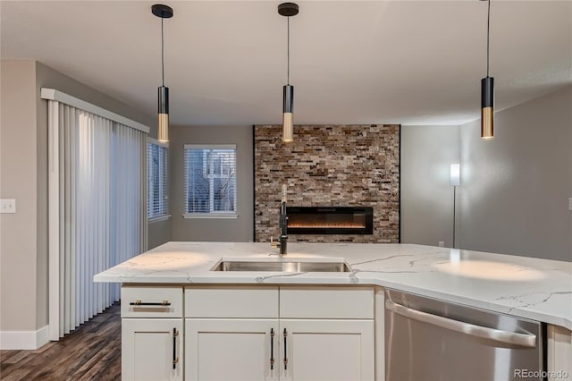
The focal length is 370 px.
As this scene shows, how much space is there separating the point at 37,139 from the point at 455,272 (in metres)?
3.27

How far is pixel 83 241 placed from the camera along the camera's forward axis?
142 inches

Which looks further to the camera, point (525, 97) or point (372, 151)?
point (372, 151)

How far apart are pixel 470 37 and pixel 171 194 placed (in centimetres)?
518

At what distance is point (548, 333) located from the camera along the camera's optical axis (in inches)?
53.2

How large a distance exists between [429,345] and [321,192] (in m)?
4.74

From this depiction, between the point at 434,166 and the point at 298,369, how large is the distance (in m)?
5.47

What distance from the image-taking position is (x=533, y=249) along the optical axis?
4391 mm

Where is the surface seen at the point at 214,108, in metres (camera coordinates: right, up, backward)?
(-0.94, 1.08, -4.94)

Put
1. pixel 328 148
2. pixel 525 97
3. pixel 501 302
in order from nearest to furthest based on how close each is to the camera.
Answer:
pixel 501 302 → pixel 525 97 → pixel 328 148

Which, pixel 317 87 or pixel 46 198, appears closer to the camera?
pixel 46 198

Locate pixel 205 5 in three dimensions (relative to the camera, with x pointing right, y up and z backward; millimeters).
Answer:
(-464, 1059, -2143)

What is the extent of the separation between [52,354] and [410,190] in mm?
5525

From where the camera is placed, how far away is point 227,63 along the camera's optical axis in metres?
3.14

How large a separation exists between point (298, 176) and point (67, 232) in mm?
3716

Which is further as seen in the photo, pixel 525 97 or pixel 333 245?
pixel 525 97

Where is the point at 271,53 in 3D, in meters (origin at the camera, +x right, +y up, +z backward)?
(-0.11, 1.06, -2.89)

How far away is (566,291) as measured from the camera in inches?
63.1

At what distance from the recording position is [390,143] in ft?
20.9

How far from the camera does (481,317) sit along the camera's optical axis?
58.1 inches

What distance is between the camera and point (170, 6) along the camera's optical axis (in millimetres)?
2148

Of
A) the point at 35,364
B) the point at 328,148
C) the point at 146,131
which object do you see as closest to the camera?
the point at 35,364

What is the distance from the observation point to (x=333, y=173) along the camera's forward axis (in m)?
6.35
